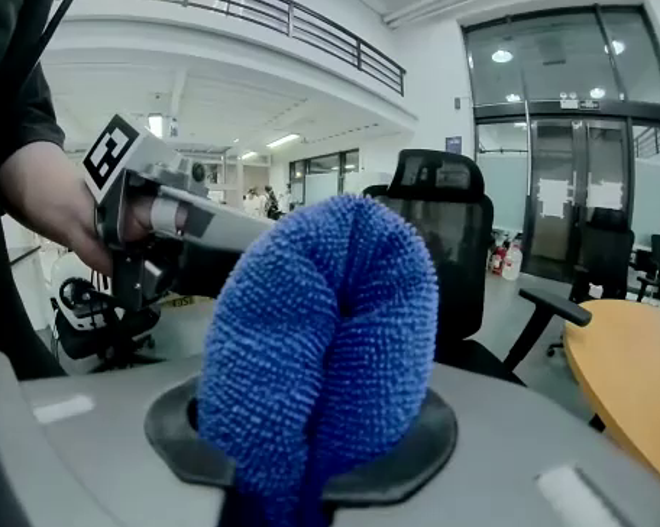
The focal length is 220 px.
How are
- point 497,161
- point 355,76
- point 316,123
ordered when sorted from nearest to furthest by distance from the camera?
point 355,76 < point 497,161 < point 316,123

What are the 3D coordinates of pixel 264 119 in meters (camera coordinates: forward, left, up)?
(3.462, 1.206, 2.700)

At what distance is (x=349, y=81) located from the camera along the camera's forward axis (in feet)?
7.57

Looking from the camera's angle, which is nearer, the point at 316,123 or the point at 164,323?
the point at 164,323

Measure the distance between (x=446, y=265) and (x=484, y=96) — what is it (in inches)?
162.44

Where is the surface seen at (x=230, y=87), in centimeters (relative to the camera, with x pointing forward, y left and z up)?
(222.0, 131.5, 237.4)

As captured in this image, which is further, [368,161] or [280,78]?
[368,161]

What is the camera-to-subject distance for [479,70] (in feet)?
8.54

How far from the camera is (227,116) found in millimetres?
3123

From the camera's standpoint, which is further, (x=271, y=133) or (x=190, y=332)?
(x=271, y=133)

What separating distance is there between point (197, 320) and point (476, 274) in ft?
6.45

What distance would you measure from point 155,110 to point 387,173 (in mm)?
4269

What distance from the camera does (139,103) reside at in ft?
6.63

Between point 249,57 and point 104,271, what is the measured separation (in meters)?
2.44

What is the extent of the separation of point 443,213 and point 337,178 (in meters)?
4.98

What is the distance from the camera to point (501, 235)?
3382 mm

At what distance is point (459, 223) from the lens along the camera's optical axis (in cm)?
71.8

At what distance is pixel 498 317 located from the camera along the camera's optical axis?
1878 millimetres

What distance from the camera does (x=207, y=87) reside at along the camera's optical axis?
2.09 metres

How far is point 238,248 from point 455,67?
4672mm

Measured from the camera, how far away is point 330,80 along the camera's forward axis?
84.21 inches

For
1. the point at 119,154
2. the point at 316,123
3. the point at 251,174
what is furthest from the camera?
the point at 251,174

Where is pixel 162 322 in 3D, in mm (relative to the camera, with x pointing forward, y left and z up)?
(1568, 1411, -547)
